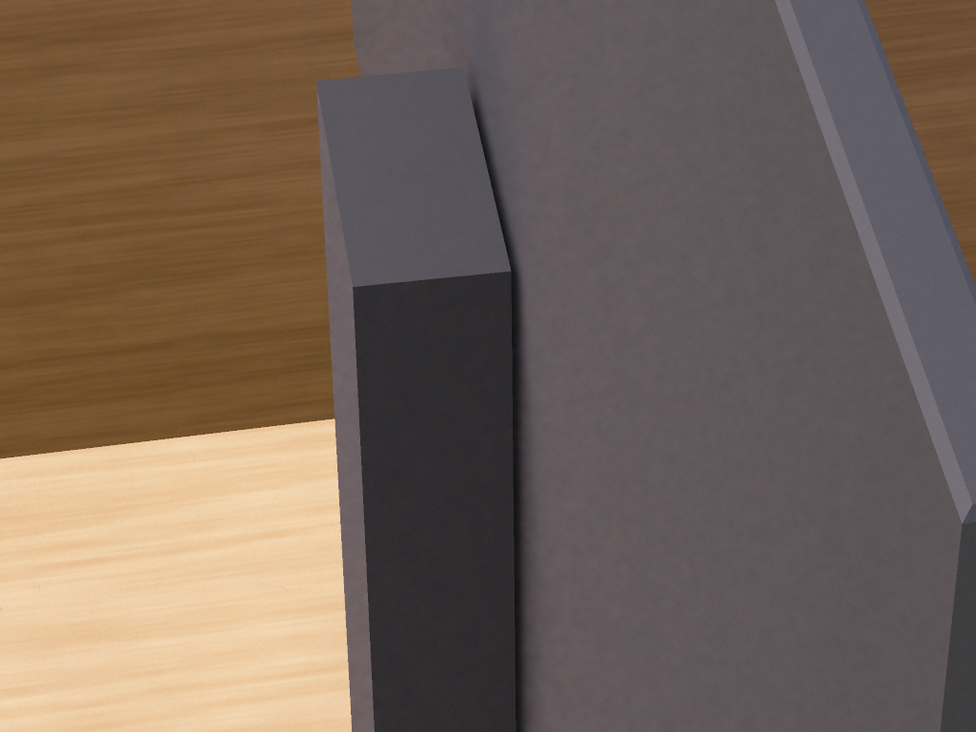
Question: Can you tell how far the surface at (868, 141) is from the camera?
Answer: About 29.9 centimeters

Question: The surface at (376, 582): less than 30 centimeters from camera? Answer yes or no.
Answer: No

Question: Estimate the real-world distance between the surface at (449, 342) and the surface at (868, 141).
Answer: About 25.8 centimeters

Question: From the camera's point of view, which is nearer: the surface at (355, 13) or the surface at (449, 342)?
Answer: The surface at (449, 342)

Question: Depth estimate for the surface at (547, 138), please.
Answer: About 49.5 centimeters

